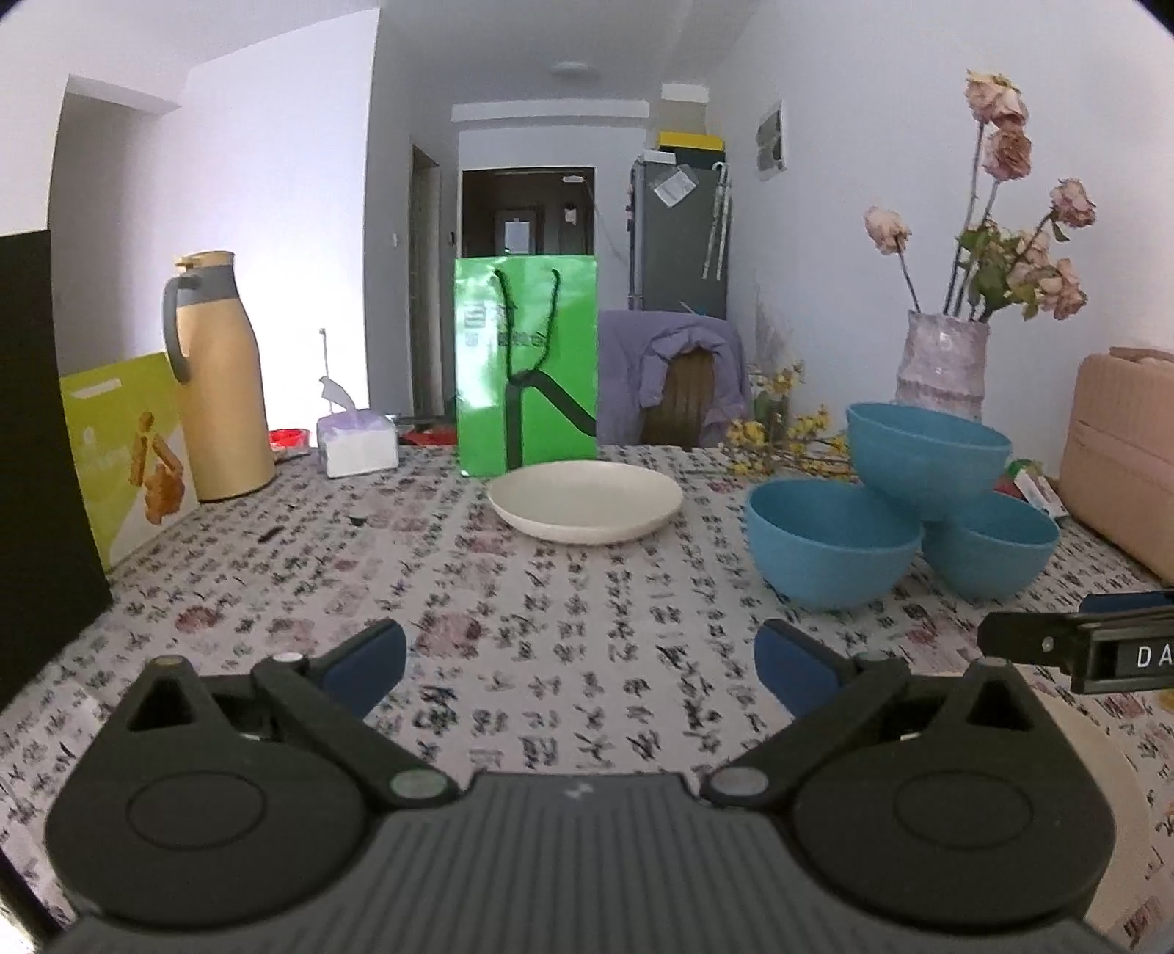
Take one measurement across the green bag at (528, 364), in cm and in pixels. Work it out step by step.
True size ~ 18.0 cm
Edges: (457, 366), (597, 364)
Apparent size = sqrt((597 - 457)**2 + (366 - 364)**2) = 140 px
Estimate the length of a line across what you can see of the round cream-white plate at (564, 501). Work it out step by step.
True size ~ 20.7 cm
Edges: (490, 502), (682, 502)
Apparent size = 682 - 490 = 192 px
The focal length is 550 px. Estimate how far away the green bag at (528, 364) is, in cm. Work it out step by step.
Depth = focal length * true size / apparent size = 550 * 18.0 / 140 = 70.7 cm
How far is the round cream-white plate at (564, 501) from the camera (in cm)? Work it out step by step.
Depth = focal length * true size / apparent size = 550 * 20.7 / 192 = 59.3 cm
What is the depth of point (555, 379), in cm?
69.2
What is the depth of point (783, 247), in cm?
224.3
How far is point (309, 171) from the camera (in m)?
2.470
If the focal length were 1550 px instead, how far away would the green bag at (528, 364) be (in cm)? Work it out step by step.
Depth = focal length * true size / apparent size = 1550 * 18.0 / 140 = 199.3 cm
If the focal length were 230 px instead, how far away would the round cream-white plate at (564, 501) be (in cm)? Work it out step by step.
Depth = focal length * true size / apparent size = 230 * 20.7 / 192 = 24.8 cm
